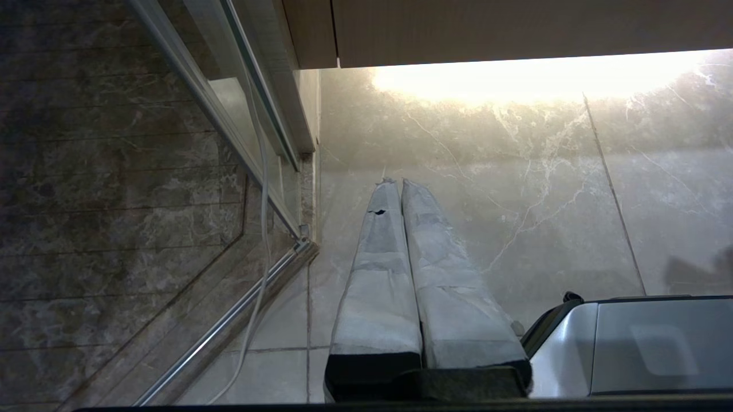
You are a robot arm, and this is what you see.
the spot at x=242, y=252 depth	25.7 in.
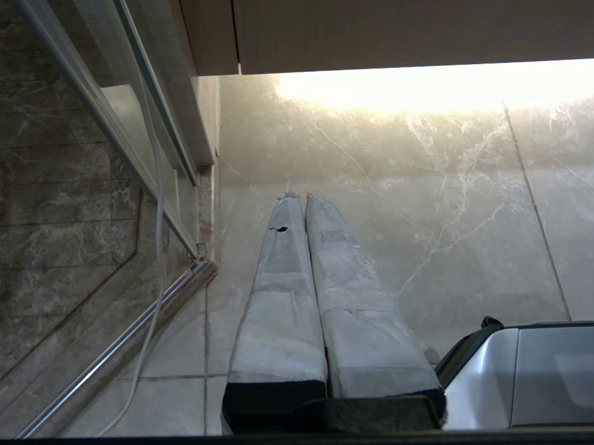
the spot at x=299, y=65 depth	22.3 in.
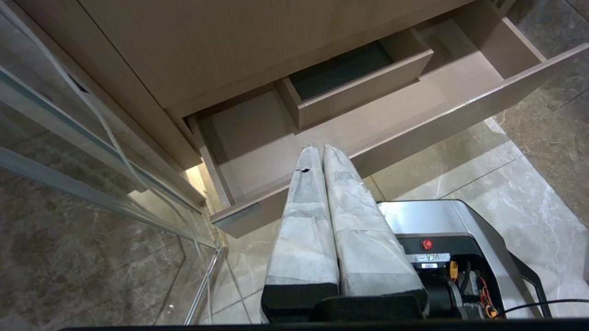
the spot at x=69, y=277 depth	37.8 in.
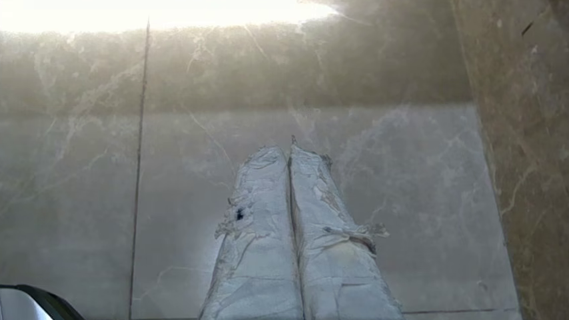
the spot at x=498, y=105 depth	27.1 in.
